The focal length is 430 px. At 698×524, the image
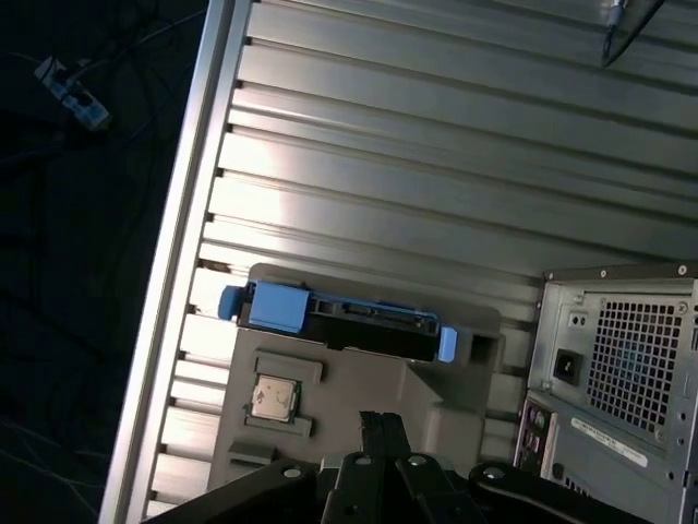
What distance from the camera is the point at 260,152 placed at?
0.372 meters

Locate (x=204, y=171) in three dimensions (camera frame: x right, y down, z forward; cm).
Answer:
(-12.4, -8.2, 36.8)

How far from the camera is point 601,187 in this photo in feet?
1.251

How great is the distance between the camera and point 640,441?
237 mm

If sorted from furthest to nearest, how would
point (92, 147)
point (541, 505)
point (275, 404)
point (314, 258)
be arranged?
1. point (92, 147)
2. point (314, 258)
3. point (275, 404)
4. point (541, 505)

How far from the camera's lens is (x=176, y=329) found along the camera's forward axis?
0.363 metres

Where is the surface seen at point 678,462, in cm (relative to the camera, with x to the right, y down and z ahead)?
(15.7, 9.2, 20.3)

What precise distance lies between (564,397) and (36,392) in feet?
4.303

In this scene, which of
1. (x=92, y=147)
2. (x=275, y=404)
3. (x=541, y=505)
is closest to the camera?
(x=541, y=505)

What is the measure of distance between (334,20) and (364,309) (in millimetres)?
290

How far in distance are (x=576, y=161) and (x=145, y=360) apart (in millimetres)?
412

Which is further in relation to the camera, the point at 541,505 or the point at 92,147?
the point at 92,147

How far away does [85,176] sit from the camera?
45.38 inches

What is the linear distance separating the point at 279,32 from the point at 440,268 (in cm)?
25.0

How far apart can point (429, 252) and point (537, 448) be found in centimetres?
17.5

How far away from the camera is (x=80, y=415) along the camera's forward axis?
114.7 centimetres

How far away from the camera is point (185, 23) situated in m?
1.192

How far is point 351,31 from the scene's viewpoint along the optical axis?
37.9cm

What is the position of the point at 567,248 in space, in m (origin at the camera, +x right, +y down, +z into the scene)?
(0.193, -0.017, 0.378)

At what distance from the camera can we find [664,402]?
235 mm

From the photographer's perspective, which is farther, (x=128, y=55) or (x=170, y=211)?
(x=128, y=55)

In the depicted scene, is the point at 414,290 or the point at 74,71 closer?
the point at 414,290

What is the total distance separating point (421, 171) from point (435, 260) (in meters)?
0.078
